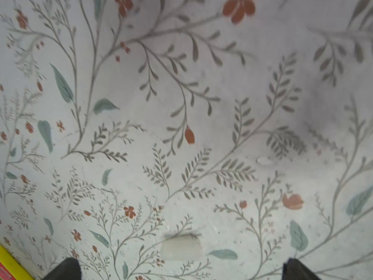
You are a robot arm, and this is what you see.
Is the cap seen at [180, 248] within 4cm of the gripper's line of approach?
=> No
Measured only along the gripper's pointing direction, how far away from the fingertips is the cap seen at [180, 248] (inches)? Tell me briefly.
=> Along the tool axis, the cap seen at [180, 248] sits beyond the tool tip by 2.9in.
